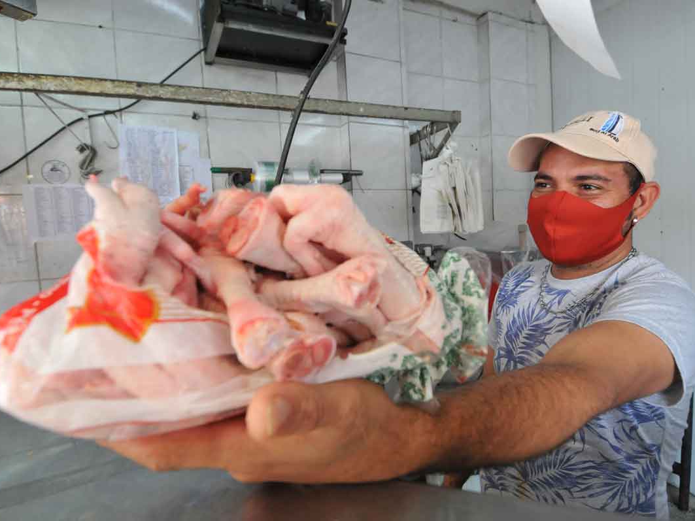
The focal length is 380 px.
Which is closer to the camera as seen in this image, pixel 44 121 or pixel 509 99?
pixel 44 121

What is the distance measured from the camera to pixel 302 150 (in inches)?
77.5

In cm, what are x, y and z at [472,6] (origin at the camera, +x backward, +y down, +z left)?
(-235, -158, -78)

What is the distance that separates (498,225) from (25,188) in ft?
7.13

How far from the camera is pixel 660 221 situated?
196 cm

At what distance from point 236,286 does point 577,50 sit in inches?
28.5

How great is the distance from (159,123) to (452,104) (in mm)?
1675

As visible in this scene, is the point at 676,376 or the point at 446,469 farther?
the point at 676,376

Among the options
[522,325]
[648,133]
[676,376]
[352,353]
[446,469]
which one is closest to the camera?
[352,353]

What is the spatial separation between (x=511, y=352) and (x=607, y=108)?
1884mm

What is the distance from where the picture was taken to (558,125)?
2.52 meters

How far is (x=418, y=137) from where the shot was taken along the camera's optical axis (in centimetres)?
200

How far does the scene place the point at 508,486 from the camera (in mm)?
1043

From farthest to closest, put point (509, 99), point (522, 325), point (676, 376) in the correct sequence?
point (509, 99) > point (522, 325) > point (676, 376)

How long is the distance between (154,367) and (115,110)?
5.60ft

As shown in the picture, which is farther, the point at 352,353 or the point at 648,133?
the point at 648,133

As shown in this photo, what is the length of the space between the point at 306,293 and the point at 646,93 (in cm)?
248

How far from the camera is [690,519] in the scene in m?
1.80

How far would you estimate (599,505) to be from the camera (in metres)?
0.89

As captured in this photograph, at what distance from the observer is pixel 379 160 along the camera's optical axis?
2069 millimetres

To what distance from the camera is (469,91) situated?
2.43 m

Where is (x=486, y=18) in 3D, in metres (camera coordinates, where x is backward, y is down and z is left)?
(-2.37, -1.51, -0.87)

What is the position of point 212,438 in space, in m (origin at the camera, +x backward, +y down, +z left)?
(-0.35, 0.16, 0.12)
